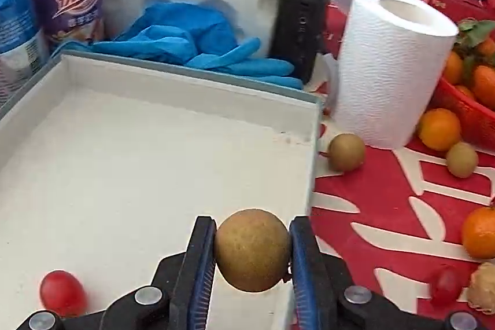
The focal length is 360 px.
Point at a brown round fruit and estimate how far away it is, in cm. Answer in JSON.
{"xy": [252, 257], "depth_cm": 10.1}
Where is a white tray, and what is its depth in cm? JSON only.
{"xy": [121, 161], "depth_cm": 22.1}
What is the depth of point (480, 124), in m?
0.24
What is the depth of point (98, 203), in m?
0.20
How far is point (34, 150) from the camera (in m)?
0.22
